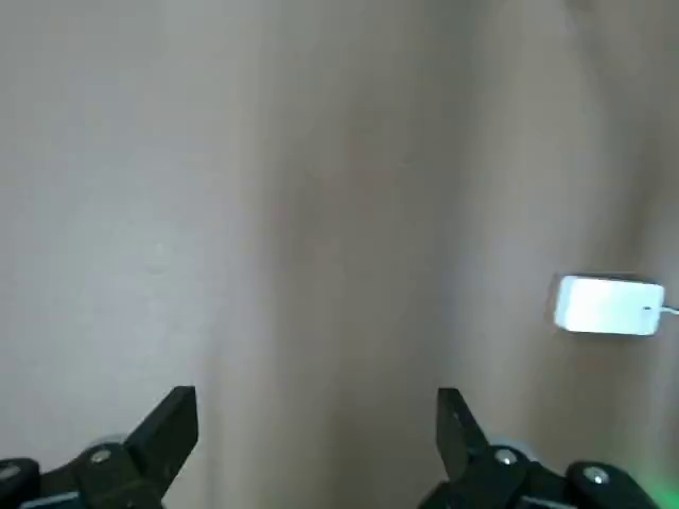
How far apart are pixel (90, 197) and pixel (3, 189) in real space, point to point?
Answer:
9.1 cm.
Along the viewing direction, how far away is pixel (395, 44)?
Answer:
54.9 cm.
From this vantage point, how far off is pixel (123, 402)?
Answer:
53.5 cm.
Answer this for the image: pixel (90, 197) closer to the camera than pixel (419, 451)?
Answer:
Yep.
